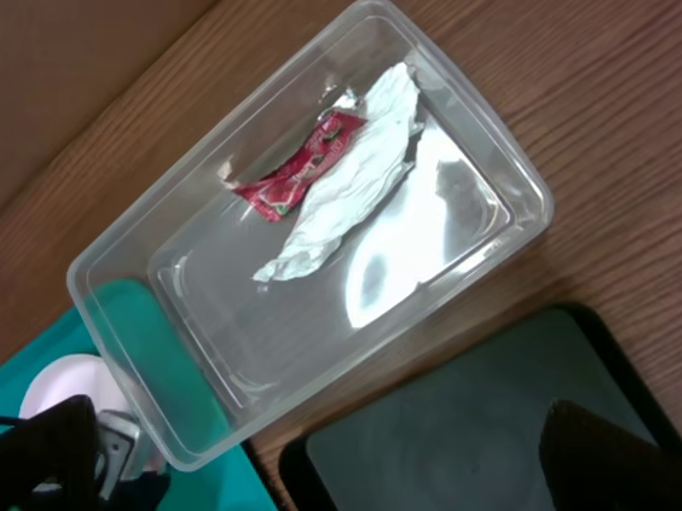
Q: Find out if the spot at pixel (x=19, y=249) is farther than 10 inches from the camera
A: Yes
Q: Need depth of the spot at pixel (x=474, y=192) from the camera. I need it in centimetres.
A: Roughly 37.4 centimetres
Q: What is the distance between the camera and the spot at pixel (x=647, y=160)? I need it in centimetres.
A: Roughly 35.0 centimetres
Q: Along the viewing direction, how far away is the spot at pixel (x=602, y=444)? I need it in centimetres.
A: Roughly 7.8 centimetres
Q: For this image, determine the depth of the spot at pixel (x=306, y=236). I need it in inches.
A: Roughly 14.8 inches
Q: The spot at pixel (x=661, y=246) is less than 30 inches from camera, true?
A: Yes
